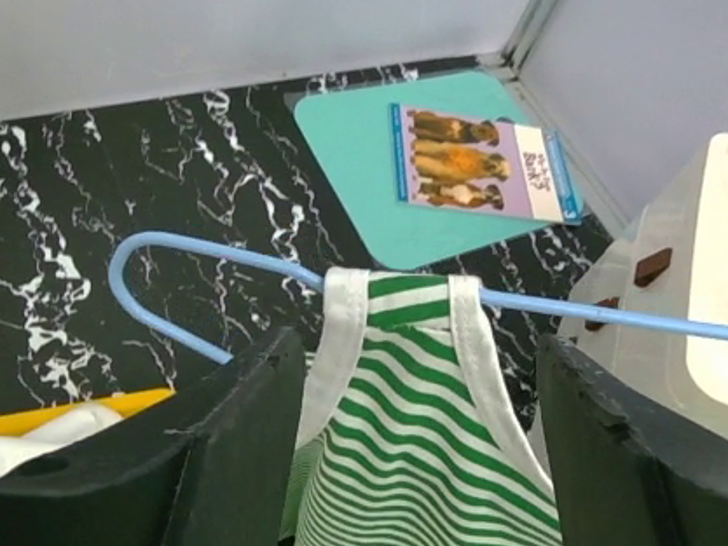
How much distance separates the camera from point (596, 156)?
=> around 0.913 m
Depth of point (720, 273) from the viewer?
=> around 0.462 m
Can you measure point (425, 421) to point (131, 456)?
=> around 0.155 m
